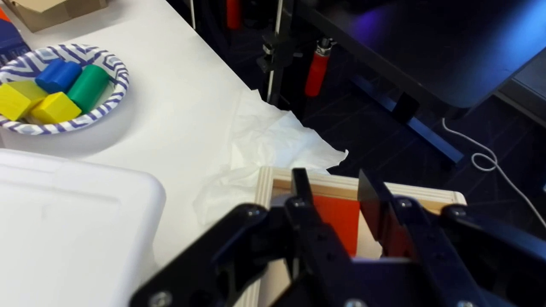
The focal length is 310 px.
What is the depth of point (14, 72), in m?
0.376
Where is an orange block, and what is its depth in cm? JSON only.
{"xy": [338, 210], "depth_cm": 16.6}
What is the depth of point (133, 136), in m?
0.383
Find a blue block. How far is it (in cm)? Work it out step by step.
Pixel: (56, 79)
Opposite edges: (46, 91), (70, 61)
Apparent size = √((70 − 46)² + (91 − 61)²) = 38 px
True size ≈ 4.6 cm
Distance from the camera = focal length × true size ÷ apparent size = 310 × 4.6 ÷ 38 = 37.5 cm
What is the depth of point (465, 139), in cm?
149.1
